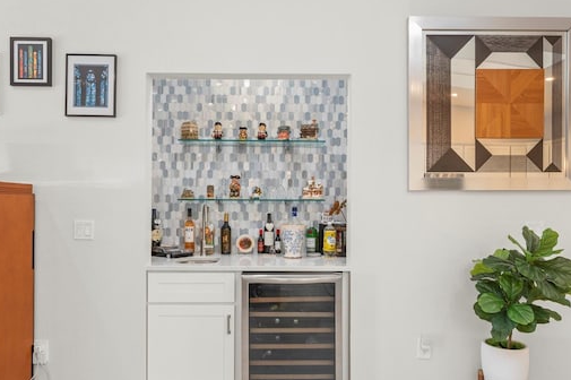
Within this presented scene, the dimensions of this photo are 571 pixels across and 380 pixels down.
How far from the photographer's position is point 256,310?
111 inches

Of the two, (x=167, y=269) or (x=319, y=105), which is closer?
(x=167, y=269)

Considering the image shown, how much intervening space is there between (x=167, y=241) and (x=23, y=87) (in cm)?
135

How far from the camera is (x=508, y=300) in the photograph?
2547 mm

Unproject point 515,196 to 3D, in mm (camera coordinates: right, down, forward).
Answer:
(1285, 36, 2902)

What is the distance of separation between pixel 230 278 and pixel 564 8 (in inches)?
94.7

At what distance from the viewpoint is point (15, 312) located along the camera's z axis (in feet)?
8.47

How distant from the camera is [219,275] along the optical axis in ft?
9.43

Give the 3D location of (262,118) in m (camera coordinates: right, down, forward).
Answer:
(-0.16, -0.50, 3.62)

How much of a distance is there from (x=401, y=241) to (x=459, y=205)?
38 cm

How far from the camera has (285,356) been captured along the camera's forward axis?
2.82 m

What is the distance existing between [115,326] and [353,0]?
225 centimetres

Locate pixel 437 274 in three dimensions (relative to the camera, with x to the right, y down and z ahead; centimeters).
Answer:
(85, 47, 288)

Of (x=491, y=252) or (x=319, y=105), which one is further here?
(x=319, y=105)

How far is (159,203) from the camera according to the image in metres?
3.56

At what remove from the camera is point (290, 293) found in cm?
282

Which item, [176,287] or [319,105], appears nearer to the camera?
[176,287]

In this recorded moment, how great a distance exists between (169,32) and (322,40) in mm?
856

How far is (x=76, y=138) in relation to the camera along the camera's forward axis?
111 inches

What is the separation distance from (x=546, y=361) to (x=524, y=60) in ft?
5.54

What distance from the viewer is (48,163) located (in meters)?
2.82
